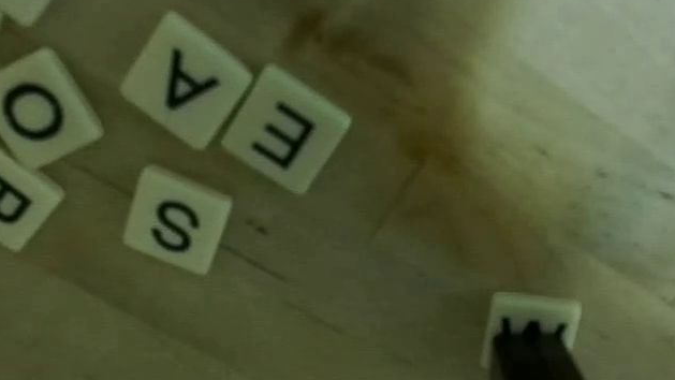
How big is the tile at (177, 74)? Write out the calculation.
True size ≈ 1.9 cm
Edge pixels: (144, 50), (230, 114)
Size in the image = sqrt((230 - 144)^2 + (114 - 50)^2) = 107 px
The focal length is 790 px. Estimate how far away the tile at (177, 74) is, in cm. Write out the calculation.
Depth = focal length * true size / size in the image = 790 * 1.9 / 107 = 14.0 cm
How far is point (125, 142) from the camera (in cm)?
15.7
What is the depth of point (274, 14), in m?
0.14
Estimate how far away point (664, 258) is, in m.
0.16
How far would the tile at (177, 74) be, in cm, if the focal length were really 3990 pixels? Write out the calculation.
Depth = focal length * true size / size in the image = 3990 * 1.9 / 107 = 70.9 cm
